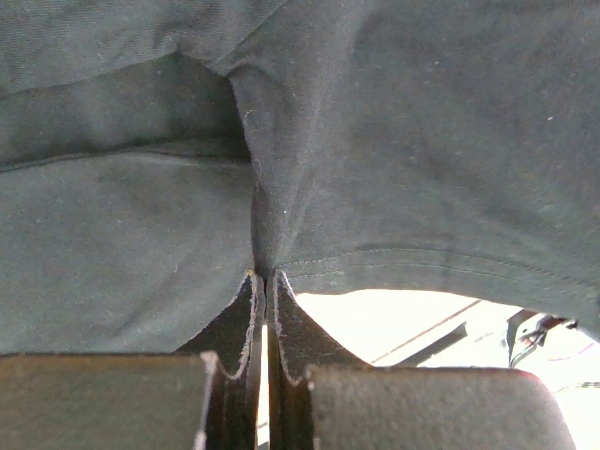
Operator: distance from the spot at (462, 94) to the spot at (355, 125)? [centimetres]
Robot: Estimated: 5.5 cm.
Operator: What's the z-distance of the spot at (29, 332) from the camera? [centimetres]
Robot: The camera is 16.7 cm from the spot at (29, 332).
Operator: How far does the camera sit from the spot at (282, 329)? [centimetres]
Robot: Around 9.0 cm.
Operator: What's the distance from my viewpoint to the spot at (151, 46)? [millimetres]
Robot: Its depth is about 139 mm.
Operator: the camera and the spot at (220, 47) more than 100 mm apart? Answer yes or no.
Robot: Yes.
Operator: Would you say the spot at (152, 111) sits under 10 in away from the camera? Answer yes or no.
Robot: Yes.
